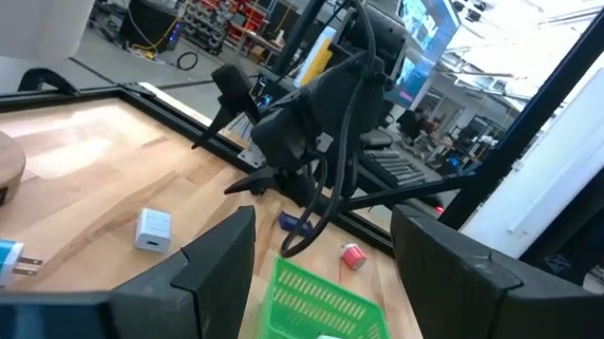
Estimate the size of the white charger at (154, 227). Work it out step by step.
Real size: about 4.8 cm
Edge pixels: (151, 250), (157, 210)
Apparent size = sqrt((157 - 151)^2 + (250 - 210)^2) = 40 px
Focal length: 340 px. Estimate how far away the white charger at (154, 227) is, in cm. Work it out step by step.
Distance from the camera = focal length * real size / apparent size = 340 * 4.8 / 40 = 40.8 cm
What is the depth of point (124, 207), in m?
0.431
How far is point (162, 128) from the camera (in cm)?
68.8
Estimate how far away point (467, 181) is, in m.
0.665
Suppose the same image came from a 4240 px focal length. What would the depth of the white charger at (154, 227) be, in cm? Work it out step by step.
Distance from the camera = focal length * real size / apparent size = 4240 * 4.8 / 40 = 508.8 cm
